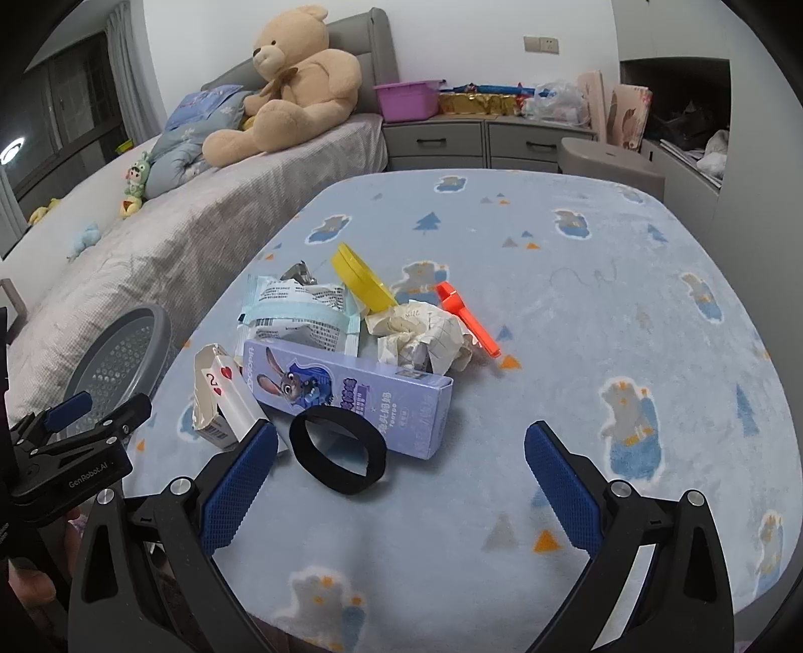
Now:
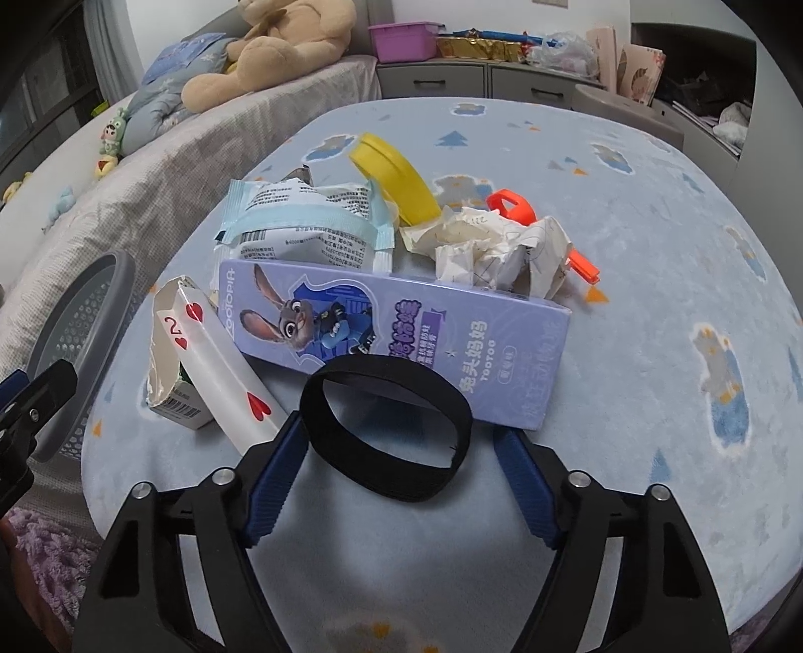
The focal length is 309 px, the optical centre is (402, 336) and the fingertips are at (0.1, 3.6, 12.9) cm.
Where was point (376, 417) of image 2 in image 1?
[338, 444]
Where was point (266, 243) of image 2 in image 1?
[273, 328]
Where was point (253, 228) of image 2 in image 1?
[264, 317]
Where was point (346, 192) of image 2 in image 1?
[327, 290]
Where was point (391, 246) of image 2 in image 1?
[357, 331]
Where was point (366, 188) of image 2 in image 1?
[341, 287]
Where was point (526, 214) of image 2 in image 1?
[454, 304]
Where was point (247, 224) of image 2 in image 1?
[259, 312]
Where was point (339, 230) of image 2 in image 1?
[320, 322]
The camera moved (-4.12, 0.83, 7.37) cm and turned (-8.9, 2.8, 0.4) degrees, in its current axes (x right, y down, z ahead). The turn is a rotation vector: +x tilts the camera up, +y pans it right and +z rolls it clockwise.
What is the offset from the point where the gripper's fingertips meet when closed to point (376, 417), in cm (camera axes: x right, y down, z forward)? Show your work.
Same point in image 1: (338, 444)
Lens distortion: too large to triangulate
Depth ≈ 12.9 cm
Right of the camera = (x − centre x) × depth ÷ focal length = (376 − 402) × 12.9 ÷ 309 = -1.1 cm
Down from the camera = (y − centre y) × depth ÷ focal length = (417 − 336) × 12.9 ÷ 309 = 3.4 cm
From the fingertips = (right, down, depth) − fingertips = (-1.1, 3.4, 12.9) − (0.1, 3.6, 12.9) = (-1.2, -0.2, 0.0) cm
Between the fingers? yes
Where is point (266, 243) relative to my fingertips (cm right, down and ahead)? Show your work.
Same point in image 1: (273, 328)
Lens distortion: too large to triangulate
Depth ≈ 14.6 cm
Right of the camera ≈ -7.1 cm
Down from the camera ≈ -4.9 cm
From the fingertips = (right, down, depth) − fingertips = (-7.1, -4.9, 14.6) − (0.1, 3.6, 12.9) = (-7.2, -8.5, 1.7) cm
Between the fingers? no
